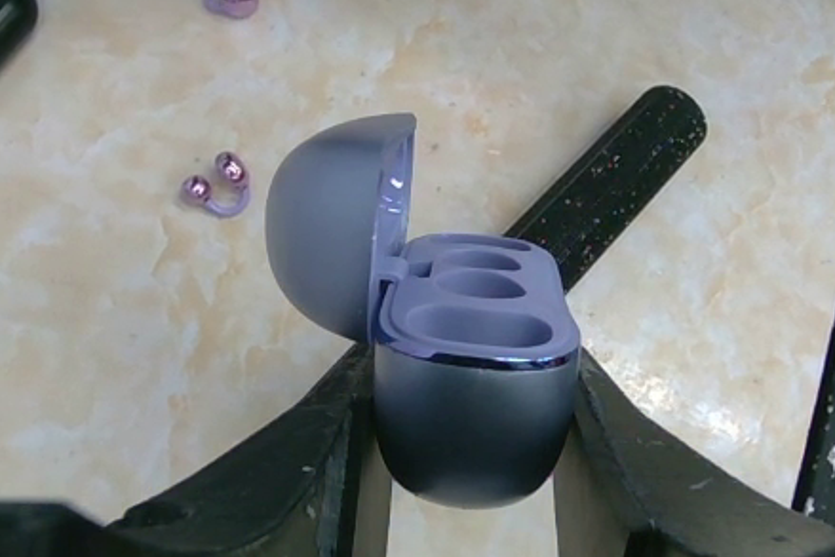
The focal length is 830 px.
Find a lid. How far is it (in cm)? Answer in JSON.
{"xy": [341, 183], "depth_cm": 10.6}
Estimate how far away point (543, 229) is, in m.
0.364
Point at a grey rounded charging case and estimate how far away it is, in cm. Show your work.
Position in the image: (447, 297)
Opposite edges: (331, 130), (542, 482)
Apparent span = sqrt((542 - 331)^2 + (482 - 130)^2) = 410 px
Real span: about 5.5 cm
Distance = focal length * real span / apparent span = 830 * 5.5 / 410 = 11.1 cm
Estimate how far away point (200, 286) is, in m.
0.358
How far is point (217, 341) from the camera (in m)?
0.351
